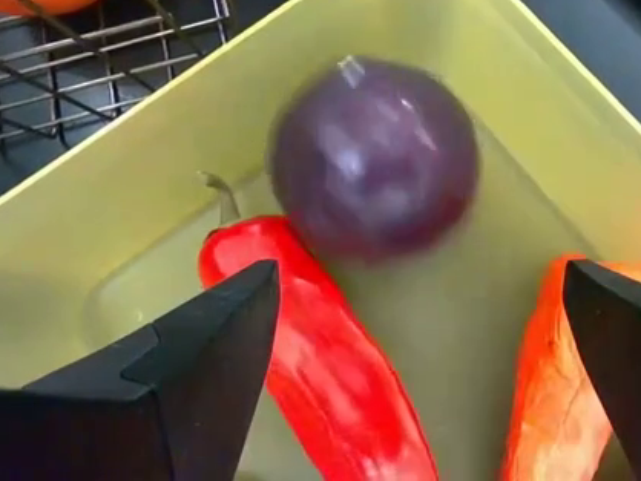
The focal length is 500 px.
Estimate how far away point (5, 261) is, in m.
0.145
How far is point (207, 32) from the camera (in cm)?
21.7
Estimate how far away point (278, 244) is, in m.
0.159
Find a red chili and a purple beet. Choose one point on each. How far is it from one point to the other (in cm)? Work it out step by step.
Red chili: at (333, 382), depth ≈ 14.9 cm
Purple beet: at (374, 153), depth ≈ 14.1 cm
Offset in the image plane ≈ 6.9 cm
Depth offset = 14.9 − 14.1 = 0.8 cm
Total distance = √(offset in the image plane² + depth offset²) = √(6.9² + 0.8²) = 6.9 cm
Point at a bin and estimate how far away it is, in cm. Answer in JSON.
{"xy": [63, 265], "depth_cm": 16.6}
